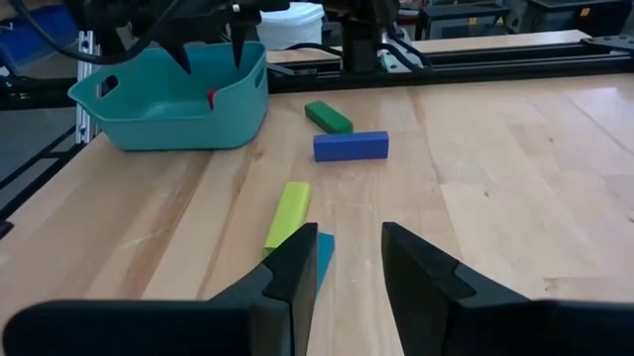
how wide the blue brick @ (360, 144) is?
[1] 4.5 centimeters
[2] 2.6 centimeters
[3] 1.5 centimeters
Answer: 2
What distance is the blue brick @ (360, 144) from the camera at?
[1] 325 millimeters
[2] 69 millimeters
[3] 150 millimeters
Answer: 1
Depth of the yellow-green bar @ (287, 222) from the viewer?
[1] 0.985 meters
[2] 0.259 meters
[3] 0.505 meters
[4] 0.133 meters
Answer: 2
